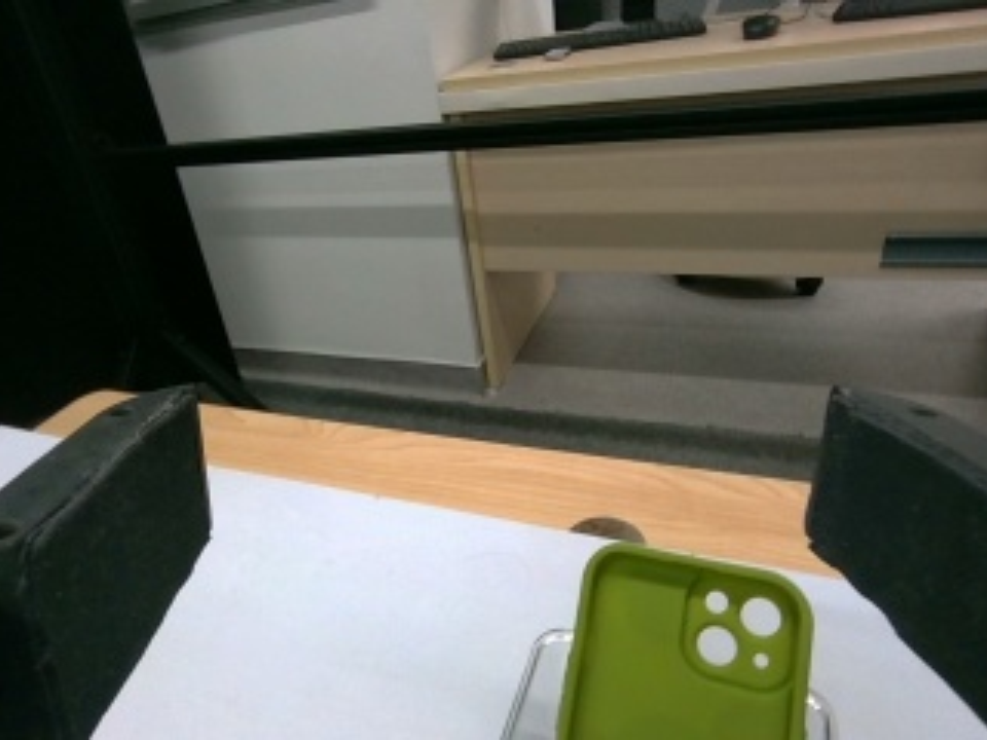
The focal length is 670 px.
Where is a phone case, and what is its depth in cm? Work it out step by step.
Pixel: (689, 655)
Opposite edges: (576, 640), (809, 661)
Span in the image = √((809 - 576)² + (661 - 640)²) = 234 px
Real span ≈ 7.6 cm
Distance from the camera = focal length · real span / span in the image = 670 · 7.6 / 234 = 21.8 cm
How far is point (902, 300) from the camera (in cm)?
179.1
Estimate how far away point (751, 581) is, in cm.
22.9
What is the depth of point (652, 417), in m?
1.52
